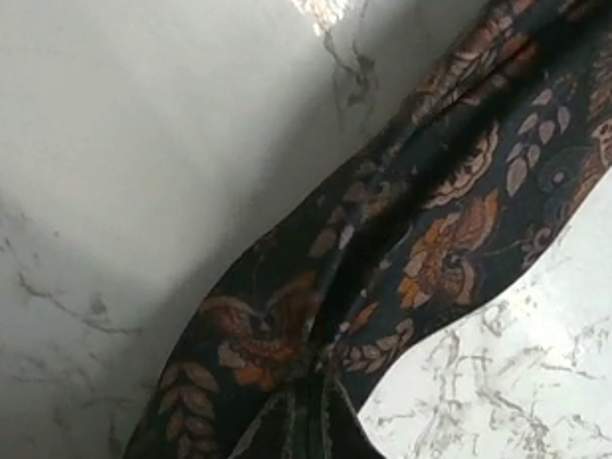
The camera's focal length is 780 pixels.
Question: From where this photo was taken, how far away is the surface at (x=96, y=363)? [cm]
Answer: 14.2

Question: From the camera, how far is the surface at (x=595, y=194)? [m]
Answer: 0.176

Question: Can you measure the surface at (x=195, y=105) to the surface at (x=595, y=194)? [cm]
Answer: 9.6

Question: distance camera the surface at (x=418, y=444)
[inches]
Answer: 7.4

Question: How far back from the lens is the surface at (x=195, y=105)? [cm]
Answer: 13.0

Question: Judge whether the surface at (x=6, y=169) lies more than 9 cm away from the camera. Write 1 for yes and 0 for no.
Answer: 1

